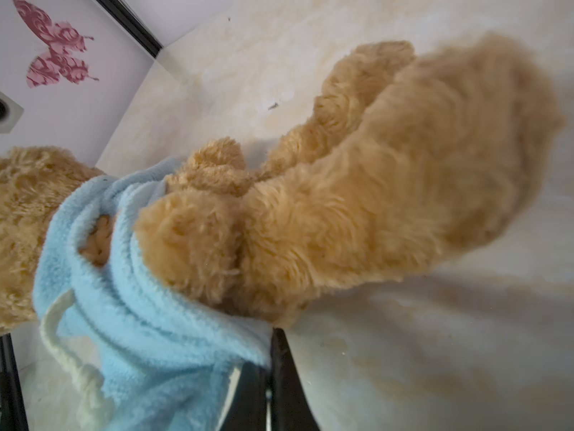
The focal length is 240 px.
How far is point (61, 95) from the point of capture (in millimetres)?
530

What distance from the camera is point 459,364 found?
118mm

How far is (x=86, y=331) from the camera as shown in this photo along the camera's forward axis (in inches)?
4.02

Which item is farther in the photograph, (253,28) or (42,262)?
(253,28)

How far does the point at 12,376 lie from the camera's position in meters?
0.348

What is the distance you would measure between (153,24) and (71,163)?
68.5cm

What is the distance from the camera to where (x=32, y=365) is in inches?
12.98

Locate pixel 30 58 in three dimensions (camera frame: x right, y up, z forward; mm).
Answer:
(-575, 330, 481)

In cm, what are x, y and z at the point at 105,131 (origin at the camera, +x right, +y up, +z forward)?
(-49.4, 21.2, 60.9)

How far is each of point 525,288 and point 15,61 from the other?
848 millimetres

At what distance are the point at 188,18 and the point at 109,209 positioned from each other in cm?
66.0

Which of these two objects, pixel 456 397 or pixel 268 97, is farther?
pixel 268 97

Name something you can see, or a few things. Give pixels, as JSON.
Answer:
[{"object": "cream cord", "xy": [48, 328]}, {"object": "bear", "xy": [380, 187]}]

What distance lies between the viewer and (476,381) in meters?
0.114

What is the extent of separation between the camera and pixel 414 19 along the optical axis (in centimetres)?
20.5

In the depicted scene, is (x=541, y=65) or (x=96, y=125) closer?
(x=541, y=65)

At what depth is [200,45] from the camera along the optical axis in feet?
1.540

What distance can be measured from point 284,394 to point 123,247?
0.254 feet
